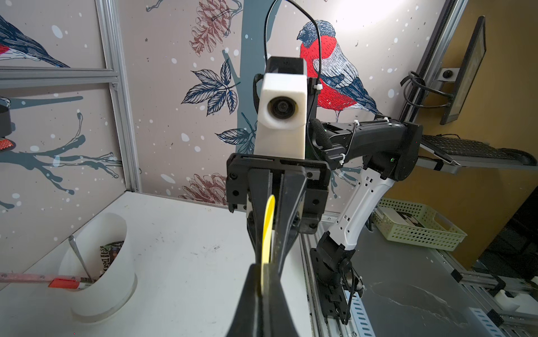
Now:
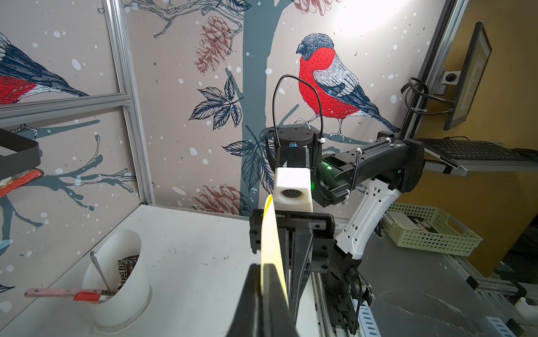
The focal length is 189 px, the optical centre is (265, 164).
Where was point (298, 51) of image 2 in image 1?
[298, 37]
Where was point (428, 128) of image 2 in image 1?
[422, 124]
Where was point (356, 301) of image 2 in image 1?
[347, 292]
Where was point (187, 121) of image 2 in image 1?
[179, 105]
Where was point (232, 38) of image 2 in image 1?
[231, 18]
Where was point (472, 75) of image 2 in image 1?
[468, 72]
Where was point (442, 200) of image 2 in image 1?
[429, 197]
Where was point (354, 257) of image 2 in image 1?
[347, 248]
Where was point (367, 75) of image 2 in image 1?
[367, 68]
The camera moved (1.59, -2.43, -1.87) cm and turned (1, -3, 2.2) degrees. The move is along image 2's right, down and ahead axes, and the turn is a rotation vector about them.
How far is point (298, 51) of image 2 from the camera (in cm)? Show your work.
Match in image 1: (298, 37)
Lens distortion: small, but non-square pixels can throw off triangulation
Depth ≈ 62.3 cm
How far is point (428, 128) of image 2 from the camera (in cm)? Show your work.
Match in image 1: (422, 124)
Lens distortion: small
Corrected for the turn = (422, 124) rotated by (-1, 3, -2.2) degrees = (437, 119)
Parallax in x = 437 − 428 = 9 px, too small to triangulate
Depth ≈ 67.7 cm
